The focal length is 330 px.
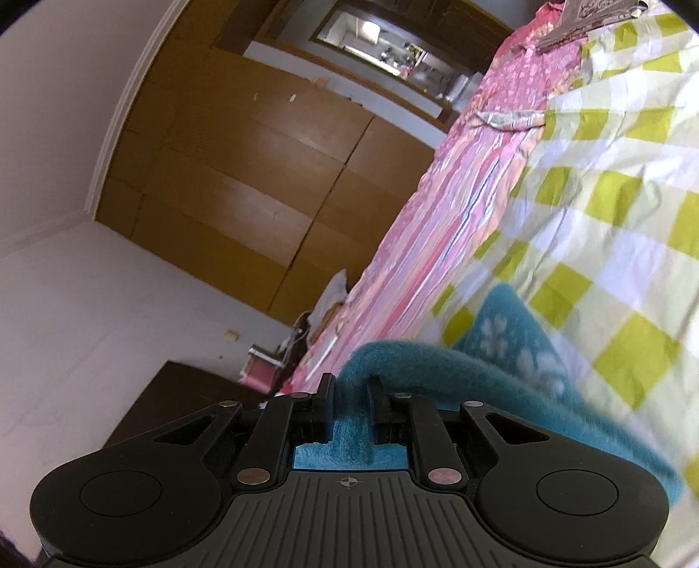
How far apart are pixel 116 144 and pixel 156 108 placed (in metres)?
0.472

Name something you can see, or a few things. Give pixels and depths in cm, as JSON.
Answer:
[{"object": "checked sheet", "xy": [612, 210], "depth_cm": 21.1}]

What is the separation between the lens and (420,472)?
60mm

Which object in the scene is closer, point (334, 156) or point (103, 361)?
point (103, 361)

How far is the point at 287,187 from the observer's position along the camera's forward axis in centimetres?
204.3

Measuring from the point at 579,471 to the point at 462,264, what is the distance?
0.460 metres

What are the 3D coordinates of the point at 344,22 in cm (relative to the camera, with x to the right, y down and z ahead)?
(-5.5, -341.7, 286.9)

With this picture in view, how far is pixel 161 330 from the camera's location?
1681 millimetres

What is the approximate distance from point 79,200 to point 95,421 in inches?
76.39

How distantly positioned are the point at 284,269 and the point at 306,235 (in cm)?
29.9

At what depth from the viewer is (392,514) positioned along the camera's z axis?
4.8 cm

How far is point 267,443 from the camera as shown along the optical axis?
68 mm

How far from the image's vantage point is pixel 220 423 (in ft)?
0.244

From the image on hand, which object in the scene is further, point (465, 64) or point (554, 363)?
point (465, 64)

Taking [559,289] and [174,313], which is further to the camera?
[174,313]

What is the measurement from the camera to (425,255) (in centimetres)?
67.2

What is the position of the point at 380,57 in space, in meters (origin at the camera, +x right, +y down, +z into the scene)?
(0.413, -3.244, 3.393)

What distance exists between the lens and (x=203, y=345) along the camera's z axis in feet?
5.881
